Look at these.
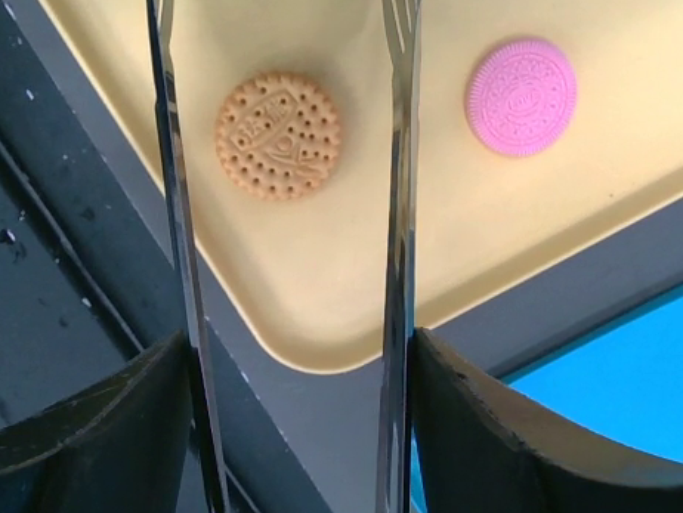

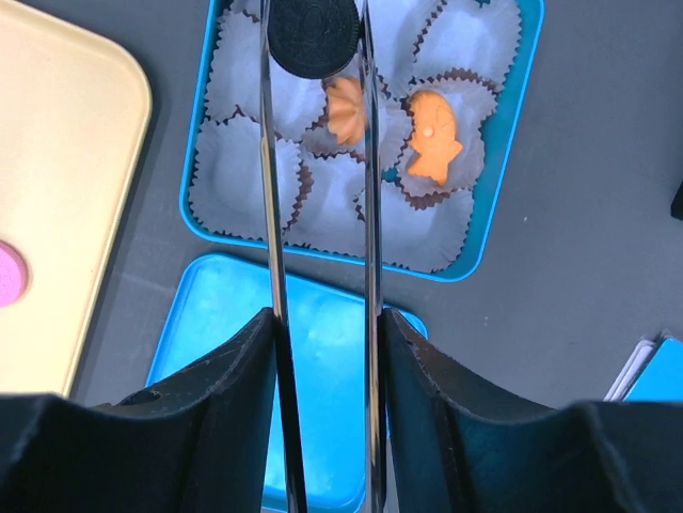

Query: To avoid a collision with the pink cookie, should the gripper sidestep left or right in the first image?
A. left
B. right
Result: A
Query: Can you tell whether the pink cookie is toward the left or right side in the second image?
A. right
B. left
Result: B
